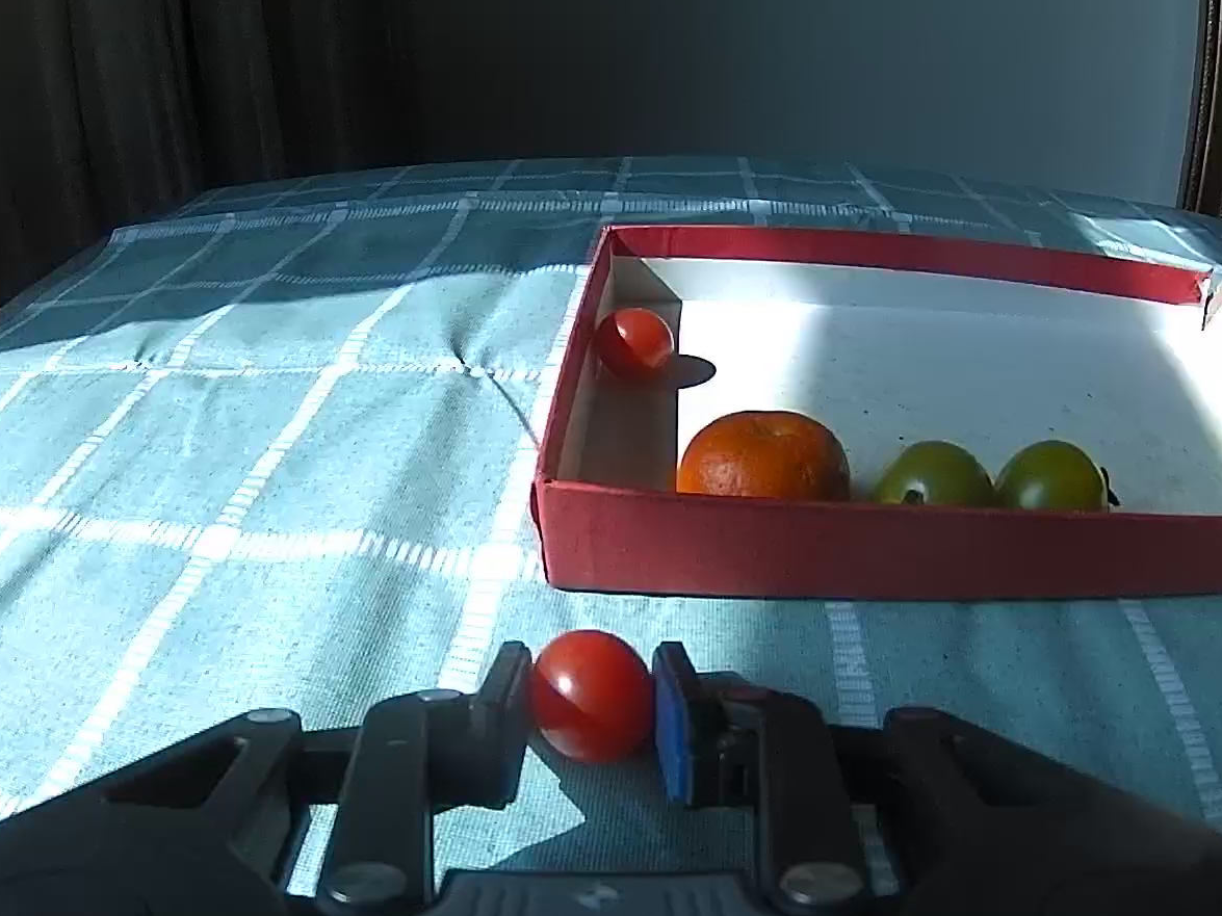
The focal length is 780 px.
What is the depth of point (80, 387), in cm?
30.2
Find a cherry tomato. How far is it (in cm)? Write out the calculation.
Location: (591, 684)
Opposite edges: (591, 630), (591, 761)
Apparent size = 761 − 630 = 131 px
Actual size ≈ 2.5 cm
Distance from the camera = focal length × actual size ÷ apparent size = 780 × 2.5 ÷ 131 = 14.9 cm
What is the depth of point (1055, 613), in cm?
18.1
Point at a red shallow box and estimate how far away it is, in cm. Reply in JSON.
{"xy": [983, 346], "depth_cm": 29.9}
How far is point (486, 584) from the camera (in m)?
0.20
